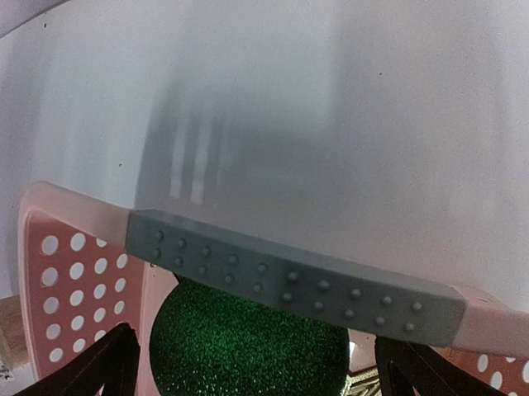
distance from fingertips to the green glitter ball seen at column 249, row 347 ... 2 centimetres.
